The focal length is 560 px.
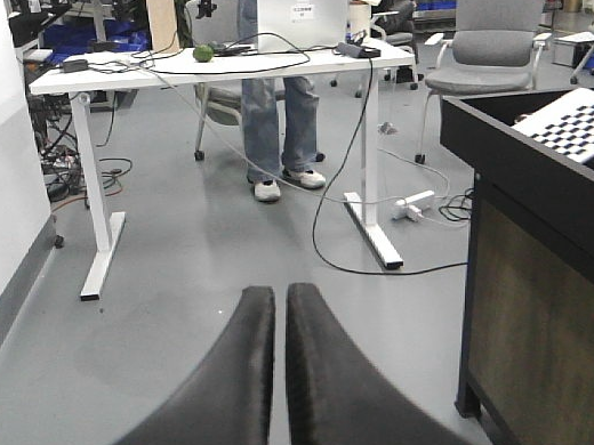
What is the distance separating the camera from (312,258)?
2119mm

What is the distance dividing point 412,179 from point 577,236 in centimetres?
201.1

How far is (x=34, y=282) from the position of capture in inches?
80.07

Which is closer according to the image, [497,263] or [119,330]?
[497,263]

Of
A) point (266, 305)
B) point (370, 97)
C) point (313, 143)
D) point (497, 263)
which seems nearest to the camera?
point (266, 305)

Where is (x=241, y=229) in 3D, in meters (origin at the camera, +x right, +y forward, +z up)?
(-0.233, 2.372, -0.031)

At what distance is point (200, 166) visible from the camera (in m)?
3.12

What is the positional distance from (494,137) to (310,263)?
3.852 ft

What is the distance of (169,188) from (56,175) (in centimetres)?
56.9

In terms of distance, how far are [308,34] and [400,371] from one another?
1.13m

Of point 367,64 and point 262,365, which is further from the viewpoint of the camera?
point 367,64

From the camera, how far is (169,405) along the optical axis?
0.241ft

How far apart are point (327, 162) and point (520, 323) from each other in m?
2.03

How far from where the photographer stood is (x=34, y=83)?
167.2cm

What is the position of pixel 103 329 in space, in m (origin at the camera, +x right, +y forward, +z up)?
(-0.600, 1.760, -0.331)

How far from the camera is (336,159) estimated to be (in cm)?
309.0

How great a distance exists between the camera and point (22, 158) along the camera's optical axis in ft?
6.60

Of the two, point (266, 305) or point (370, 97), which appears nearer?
point (266, 305)

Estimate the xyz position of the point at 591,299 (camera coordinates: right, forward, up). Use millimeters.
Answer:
(440, 879, -114)

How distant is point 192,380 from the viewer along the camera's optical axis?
8.0 cm

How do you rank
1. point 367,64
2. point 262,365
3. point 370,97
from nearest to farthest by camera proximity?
point 262,365 → point 367,64 → point 370,97

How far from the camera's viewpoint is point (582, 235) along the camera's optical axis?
80.1 cm

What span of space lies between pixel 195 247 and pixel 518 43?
1.86 metres
